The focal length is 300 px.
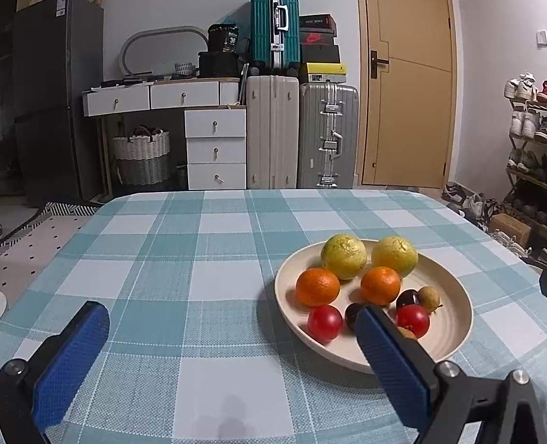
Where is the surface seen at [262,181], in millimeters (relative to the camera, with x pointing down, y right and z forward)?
(-232, -61, 1711)

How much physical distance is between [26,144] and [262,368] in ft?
6.763

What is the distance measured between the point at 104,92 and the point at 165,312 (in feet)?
5.282

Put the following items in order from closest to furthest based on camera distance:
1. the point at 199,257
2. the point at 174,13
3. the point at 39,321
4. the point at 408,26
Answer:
the point at 39,321, the point at 199,257, the point at 174,13, the point at 408,26

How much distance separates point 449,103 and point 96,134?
2.728 m

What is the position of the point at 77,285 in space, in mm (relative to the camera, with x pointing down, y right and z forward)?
(71, -208, 264)

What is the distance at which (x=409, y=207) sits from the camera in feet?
1.763

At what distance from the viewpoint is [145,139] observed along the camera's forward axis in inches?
60.62

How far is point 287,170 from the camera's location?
1692 mm

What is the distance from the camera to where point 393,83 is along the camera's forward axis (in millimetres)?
1977

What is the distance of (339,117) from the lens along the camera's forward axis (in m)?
1.584

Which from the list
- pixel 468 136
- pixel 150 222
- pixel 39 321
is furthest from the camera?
pixel 468 136

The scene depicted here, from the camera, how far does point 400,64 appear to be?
6.308 ft

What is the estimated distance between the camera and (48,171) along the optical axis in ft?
4.752

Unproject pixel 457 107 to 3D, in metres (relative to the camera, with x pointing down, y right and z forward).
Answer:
(-0.969, 1.648, 2.095)

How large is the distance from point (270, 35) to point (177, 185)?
109.8 cm

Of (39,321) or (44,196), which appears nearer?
(39,321)

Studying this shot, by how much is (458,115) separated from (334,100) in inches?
57.19

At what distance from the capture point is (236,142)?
159.9cm

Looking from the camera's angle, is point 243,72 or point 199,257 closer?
point 199,257

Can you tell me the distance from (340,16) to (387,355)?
2313 mm

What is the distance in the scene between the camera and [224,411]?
0.533ft

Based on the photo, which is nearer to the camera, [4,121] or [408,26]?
[4,121]
